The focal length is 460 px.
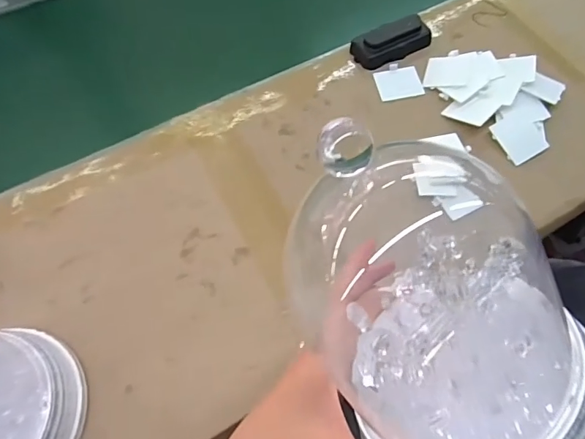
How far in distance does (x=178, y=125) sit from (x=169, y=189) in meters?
0.090

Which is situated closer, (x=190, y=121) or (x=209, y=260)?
(x=209, y=260)

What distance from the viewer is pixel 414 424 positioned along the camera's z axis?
0.248 metres

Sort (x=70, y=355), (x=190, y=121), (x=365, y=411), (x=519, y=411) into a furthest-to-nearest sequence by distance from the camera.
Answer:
1. (x=190, y=121)
2. (x=70, y=355)
3. (x=365, y=411)
4. (x=519, y=411)

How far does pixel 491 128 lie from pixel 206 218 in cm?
34.4

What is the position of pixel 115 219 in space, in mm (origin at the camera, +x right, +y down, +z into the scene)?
(-186, -2, 512)

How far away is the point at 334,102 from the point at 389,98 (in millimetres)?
69

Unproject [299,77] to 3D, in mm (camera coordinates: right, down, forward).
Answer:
(11, -182, 575)

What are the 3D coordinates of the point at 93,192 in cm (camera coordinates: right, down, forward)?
(-21.4, -3.1, 52.4)

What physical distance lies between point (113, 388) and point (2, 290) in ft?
0.498

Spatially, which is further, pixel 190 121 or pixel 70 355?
pixel 190 121

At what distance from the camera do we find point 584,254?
1.078 metres

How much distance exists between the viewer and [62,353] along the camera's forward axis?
17.16 inches

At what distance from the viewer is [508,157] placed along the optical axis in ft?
1.650

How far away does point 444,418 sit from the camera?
24.5 centimetres

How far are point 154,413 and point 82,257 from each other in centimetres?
17.5

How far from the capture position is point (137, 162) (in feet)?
1.787

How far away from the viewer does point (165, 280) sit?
0.484 metres

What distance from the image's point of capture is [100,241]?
502mm

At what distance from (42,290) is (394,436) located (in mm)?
379

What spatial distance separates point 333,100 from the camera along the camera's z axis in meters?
0.565

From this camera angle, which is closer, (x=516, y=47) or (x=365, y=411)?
(x=365, y=411)

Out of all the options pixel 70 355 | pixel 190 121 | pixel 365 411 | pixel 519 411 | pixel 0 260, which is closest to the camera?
pixel 519 411
